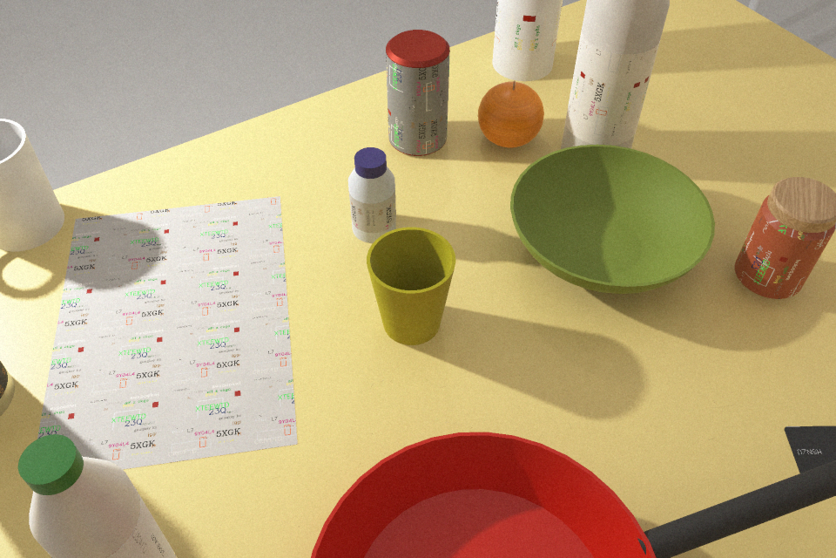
Can you tell how far the bowl located at (611,218) is from the camera (cm)?

80.1cm

Which is the far one, the bottle located at (86,505) or point (375,259)?

Point (375,259)

camera to the jar located at (787,237) distance pls
In cm, please.

67.4cm

Can you see whether the cup located at (411,270) or point (370,493) is farther from the camera?

The cup located at (411,270)

From this vantage point, how far off is point (746,283) (cm)?

73.6cm

